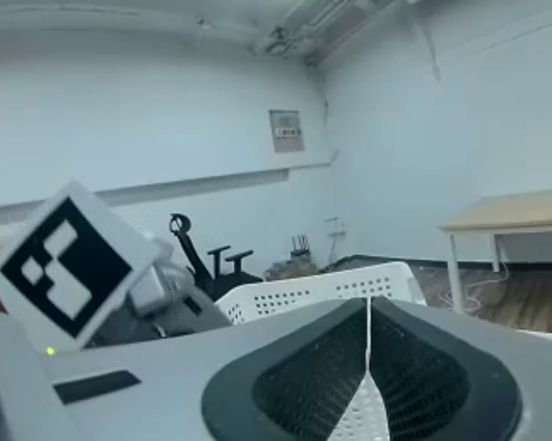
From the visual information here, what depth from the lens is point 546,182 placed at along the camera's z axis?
1.323 m

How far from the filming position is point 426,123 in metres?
2.176

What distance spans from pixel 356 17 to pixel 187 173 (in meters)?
2.671

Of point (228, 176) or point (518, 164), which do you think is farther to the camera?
point (228, 176)

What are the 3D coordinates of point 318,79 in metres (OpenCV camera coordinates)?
(0.519, -2.020, 3.379)

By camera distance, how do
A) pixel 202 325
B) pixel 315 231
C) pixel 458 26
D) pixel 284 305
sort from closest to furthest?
pixel 202 325, pixel 284 305, pixel 458 26, pixel 315 231

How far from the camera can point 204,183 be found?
2.833m

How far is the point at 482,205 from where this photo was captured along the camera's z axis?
1.559 metres

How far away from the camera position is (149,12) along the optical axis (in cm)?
203.0

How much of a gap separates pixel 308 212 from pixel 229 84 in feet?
6.004

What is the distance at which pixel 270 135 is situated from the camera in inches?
121.63

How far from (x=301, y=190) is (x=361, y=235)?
100.8cm

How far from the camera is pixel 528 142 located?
136.5 centimetres

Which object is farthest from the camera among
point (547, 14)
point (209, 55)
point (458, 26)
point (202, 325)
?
point (209, 55)

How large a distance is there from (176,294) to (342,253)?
360.3 cm

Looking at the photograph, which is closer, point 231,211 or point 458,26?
point 458,26

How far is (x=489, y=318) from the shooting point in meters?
1.369

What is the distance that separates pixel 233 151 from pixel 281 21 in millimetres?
1503

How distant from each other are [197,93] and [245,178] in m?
1.070

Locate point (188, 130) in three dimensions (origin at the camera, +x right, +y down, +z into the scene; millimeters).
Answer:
(-938, -889, 2688)

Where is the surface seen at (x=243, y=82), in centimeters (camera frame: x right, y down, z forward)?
(-46.2, -159.3, 291.2)

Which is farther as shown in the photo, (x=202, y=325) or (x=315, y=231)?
(x=315, y=231)

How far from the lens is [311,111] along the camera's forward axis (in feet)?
10.949
